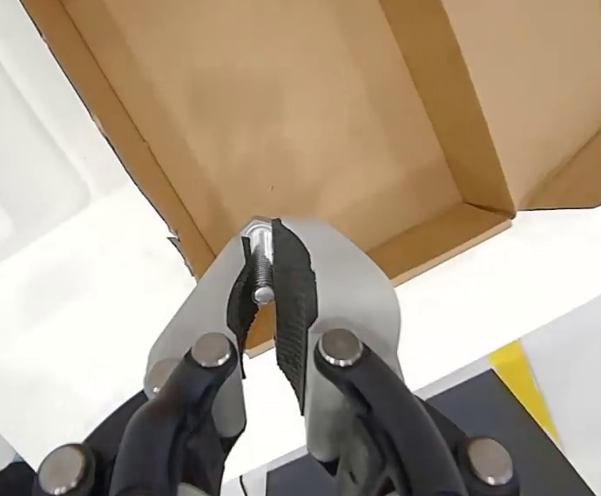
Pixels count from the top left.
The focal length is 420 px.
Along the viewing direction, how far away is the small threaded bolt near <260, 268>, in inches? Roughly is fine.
5 inches
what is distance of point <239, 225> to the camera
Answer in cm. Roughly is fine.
34 centimeters
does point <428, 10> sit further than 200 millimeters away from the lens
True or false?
True
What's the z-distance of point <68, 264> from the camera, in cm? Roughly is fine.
35 centimeters
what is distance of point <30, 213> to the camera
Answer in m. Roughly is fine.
0.33 meters
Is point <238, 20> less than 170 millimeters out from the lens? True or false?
False
